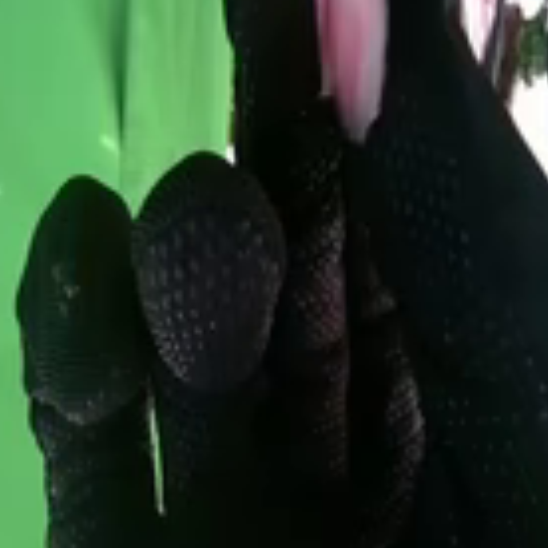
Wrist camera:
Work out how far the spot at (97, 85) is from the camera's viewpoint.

Close to 1064 millimetres.

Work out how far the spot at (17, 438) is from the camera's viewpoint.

Close to 1138 millimetres.

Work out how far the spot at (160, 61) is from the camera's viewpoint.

Close to 1156 millimetres.

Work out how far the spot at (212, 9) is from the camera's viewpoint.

Close to 1229 millimetres.

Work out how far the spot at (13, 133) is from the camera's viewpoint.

Close to 977 millimetres.

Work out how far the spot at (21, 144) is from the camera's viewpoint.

Close to 992 millimetres.

